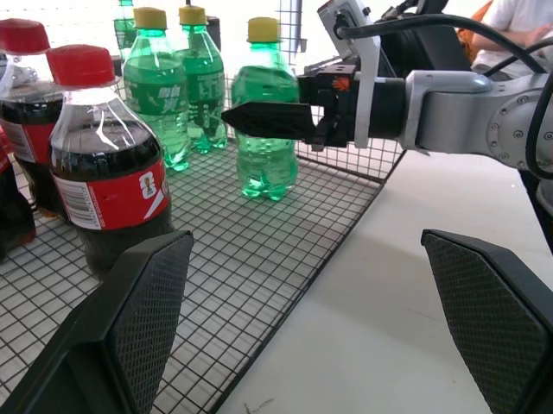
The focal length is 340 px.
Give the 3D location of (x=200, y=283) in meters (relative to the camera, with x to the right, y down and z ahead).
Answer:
(-0.055, 0.055, 0.251)

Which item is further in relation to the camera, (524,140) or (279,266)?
(279,266)

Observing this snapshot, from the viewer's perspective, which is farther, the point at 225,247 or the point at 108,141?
the point at 225,247

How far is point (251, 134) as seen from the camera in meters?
0.290

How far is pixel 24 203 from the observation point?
0.854 ft

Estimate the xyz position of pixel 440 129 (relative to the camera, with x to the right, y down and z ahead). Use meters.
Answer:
(0.118, -0.057, 0.242)

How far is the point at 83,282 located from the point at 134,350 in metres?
0.217

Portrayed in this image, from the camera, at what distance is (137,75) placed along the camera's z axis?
1.030 ft

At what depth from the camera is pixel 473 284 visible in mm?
78

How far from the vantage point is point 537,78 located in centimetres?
21.6

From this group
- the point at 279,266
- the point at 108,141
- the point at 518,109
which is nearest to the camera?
the point at 108,141

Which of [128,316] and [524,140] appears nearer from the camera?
[128,316]

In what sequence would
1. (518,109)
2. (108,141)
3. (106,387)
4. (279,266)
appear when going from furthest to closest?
(279,266)
(518,109)
(108,141)
(106,387)

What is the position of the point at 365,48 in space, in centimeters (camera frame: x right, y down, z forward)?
(6.2, -10.9, 22.9)

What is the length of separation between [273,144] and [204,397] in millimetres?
202

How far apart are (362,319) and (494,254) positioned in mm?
168

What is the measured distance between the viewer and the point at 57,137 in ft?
0.598

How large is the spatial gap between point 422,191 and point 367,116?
0.158 metres

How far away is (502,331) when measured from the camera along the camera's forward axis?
6.7cm

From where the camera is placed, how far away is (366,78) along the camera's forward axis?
0.241 metres

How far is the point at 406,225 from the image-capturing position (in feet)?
1.040
